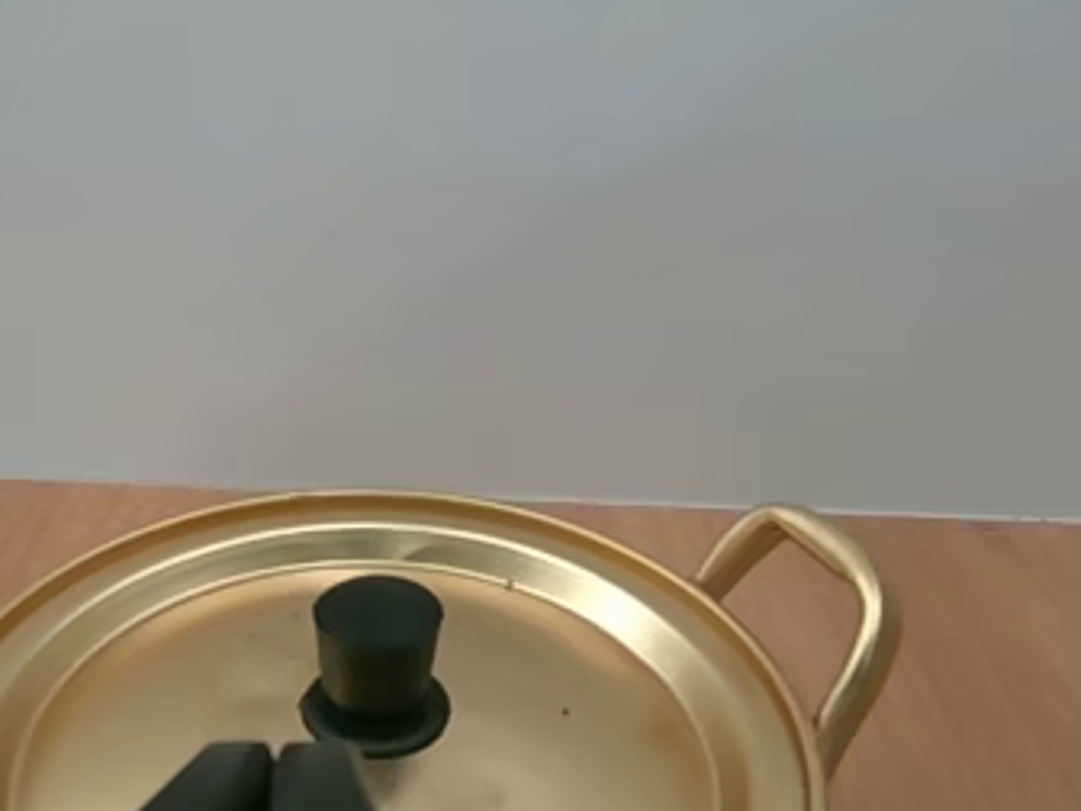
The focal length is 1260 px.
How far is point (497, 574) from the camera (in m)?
0.280
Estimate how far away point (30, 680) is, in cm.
25.3
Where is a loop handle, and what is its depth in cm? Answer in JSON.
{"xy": [828, 619], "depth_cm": 39.1}
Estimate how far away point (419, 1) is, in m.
0.362
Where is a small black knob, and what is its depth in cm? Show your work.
Pixel: (384, 661)
Edge pixels: (374, 577), (374, 757)
Apparent size = 757 − 577 = 180 px
Real size ≈ 3.2 cm
Distance from the camera = focal length × real size ÷ apparent size = 1260 × 3.2 ÷ 180 = 22.4 cm
